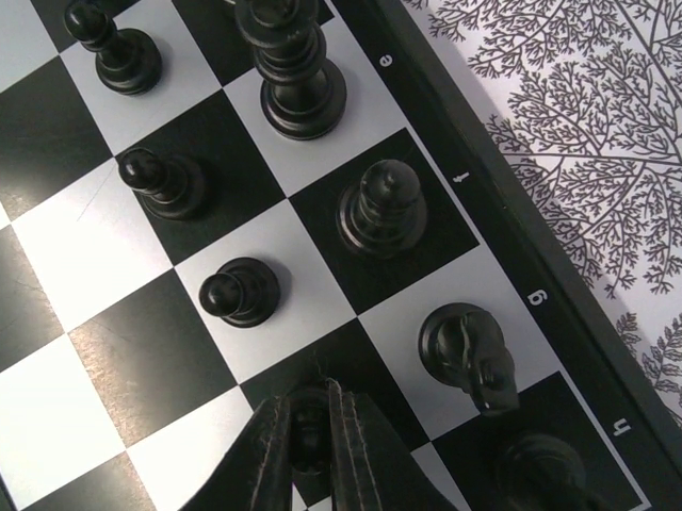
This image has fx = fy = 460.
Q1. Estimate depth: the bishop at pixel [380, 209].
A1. 7.6 cm.

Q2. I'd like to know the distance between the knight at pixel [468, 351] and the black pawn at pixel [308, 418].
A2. 3.0 cm.

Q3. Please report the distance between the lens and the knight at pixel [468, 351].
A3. 7.7 cm.

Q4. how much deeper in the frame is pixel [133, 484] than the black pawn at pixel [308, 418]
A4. 2.4 cm.

